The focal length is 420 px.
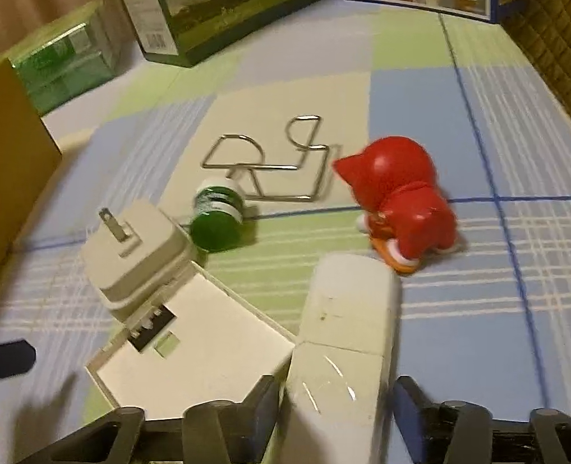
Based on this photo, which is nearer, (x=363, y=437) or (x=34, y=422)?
(x=363, y=437)

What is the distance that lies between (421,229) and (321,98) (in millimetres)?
191

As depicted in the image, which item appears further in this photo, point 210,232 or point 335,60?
point 335,60

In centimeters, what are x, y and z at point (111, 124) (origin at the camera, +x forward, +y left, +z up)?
(41.9, 19.0, 11.9)

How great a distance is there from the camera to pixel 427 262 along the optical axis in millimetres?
205

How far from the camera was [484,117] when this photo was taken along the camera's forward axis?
0.911 feet

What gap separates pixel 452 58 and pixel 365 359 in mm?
319

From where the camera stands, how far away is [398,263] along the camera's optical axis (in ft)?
0.66

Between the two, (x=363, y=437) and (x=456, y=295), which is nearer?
(x=363, y=437)

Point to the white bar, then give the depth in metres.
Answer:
[342,375], 0.140 metres

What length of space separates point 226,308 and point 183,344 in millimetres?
30

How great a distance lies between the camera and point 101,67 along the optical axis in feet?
1.66

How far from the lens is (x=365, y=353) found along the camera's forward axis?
0.14 metres

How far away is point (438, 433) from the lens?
87 mm

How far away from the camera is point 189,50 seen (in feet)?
1.48

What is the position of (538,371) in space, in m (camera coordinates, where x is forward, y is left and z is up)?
(0.149, -0.108, -0.058)

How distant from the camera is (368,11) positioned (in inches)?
18.66

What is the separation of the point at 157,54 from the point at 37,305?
366mm
